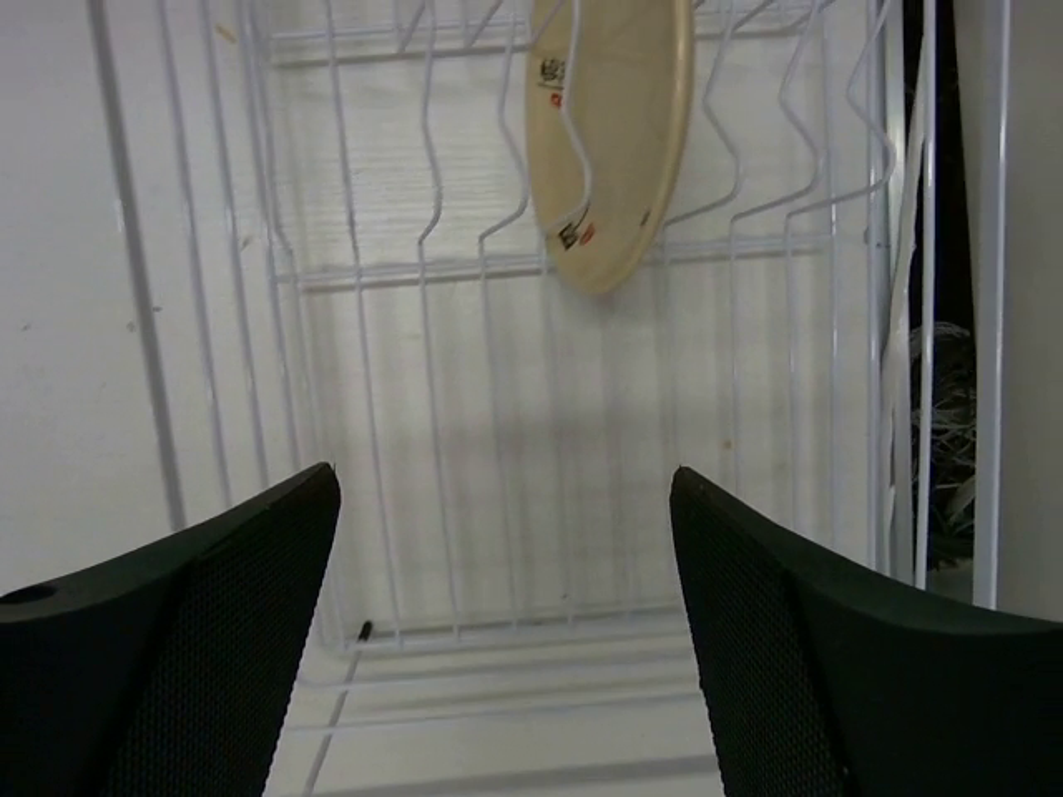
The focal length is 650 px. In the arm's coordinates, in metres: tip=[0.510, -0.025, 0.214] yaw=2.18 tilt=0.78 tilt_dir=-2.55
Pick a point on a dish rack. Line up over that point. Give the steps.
Dish rack: at (357, 274)
Where the gripper would land: (514, 399)
Gap right in the picture ≈ -0.080 m
Gap up in the picture ≈ 0.065 m
Picture right, in the arm's axes = (cos(yaw), sin(yaw)) = (cos(2.18), sin(2.18)) = (-0.572, 0.820)
Picture up, in the arm's axes = (-sin(yaw), cos(yaw)) = (-0.820, -0.572)
Move = gap right * picture right + gap up * picture up = -0.080 * (-0.572, 0.820) + 0.065 * (-0.820, -0.572) = (-0.008, -0.103) m
Goal = tip + move = (0.510, -0.025) + (-0.008, -0.103) = (0.502, -0.128) m
Distance to move = sqrt((-0.008)^2 + (-0.103)^2) = 0.103 m
Lined up already (within 0.02 m)? 0.103 >= 0.02, so no
